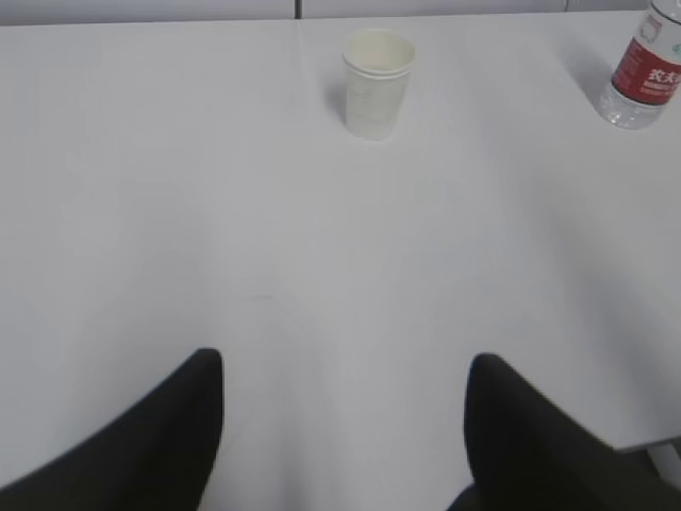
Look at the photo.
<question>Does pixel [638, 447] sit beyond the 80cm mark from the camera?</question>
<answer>No</answer>
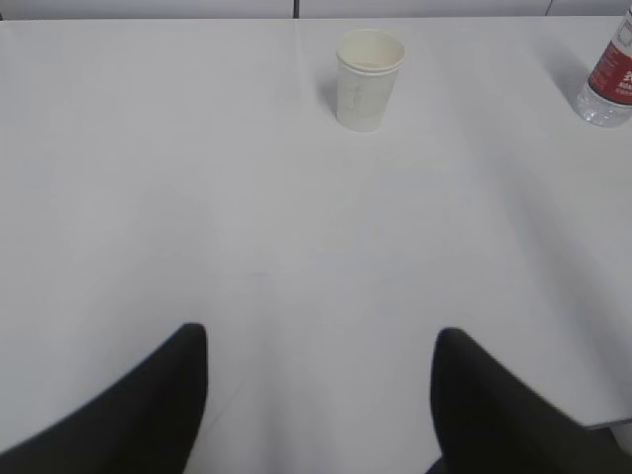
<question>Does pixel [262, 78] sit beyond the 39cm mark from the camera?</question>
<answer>Yes</answer>
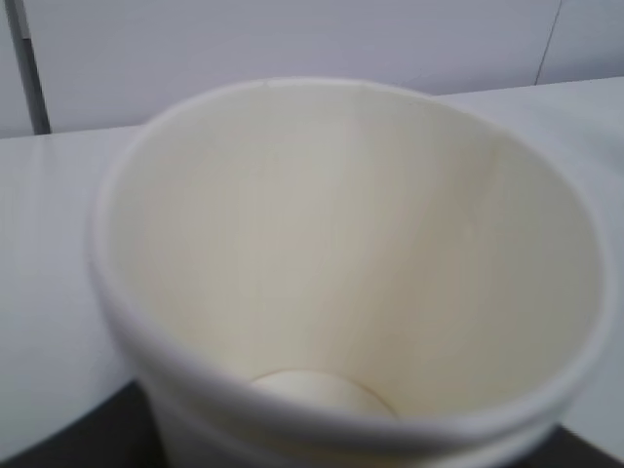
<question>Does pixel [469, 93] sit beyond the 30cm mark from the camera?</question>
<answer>Yes</answer>
